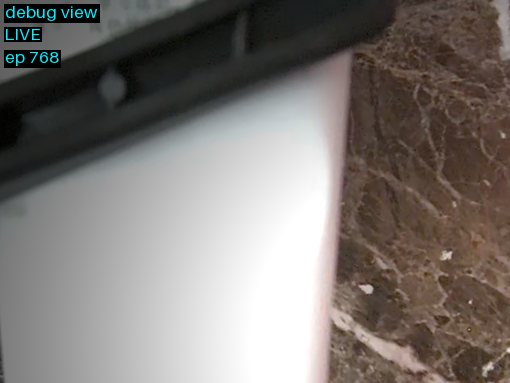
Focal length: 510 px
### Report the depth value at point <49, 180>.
2.2 in

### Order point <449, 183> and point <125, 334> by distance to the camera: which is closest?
point <125, 334>

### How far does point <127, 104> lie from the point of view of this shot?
2.1 in

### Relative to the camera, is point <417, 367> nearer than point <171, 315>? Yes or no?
no

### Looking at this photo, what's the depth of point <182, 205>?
2.4 in

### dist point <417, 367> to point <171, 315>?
6.2 in

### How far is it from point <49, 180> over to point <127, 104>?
0.5 in

